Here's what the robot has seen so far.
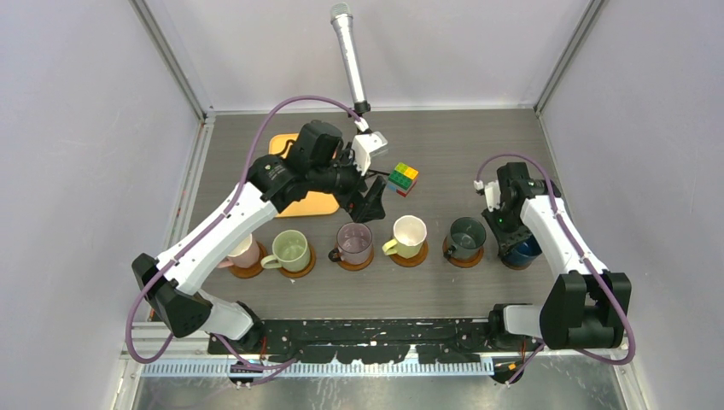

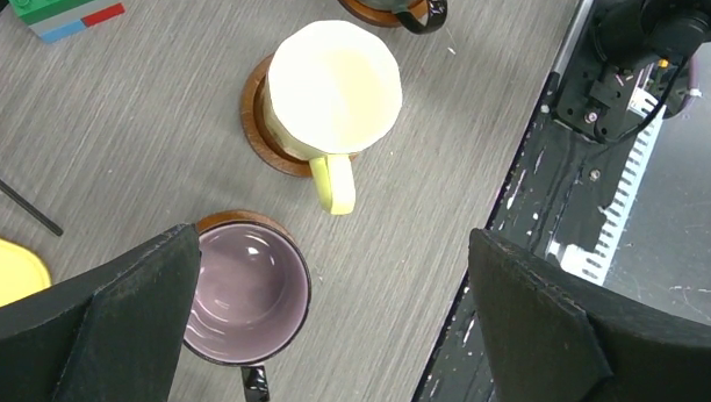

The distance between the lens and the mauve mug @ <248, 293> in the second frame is 37.7 cm.
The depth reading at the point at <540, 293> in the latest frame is 9.7 cm.
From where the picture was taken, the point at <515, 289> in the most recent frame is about 11.1 cm away.
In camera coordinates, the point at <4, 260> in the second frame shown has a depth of 35.8 cm.
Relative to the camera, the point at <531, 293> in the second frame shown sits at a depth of 10.1 cm.
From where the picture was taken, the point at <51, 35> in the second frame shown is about 36.0 cm away.
